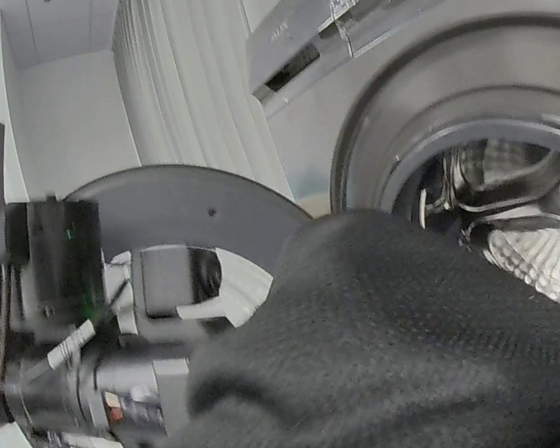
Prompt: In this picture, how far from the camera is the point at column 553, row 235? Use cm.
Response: About 45.8 cm.

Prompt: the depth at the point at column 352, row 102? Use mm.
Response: Roughly 343 mm from the viewpoint.

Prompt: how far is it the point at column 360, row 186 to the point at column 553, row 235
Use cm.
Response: Looks like 36.9 cm.

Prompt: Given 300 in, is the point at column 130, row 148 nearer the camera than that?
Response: Yes.

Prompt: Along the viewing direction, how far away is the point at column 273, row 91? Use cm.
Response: The point at column 273, row 91 sits about 46.3 cm away.

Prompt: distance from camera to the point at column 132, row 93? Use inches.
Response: The camera is 136.9 in from the point at column 132, row 93.

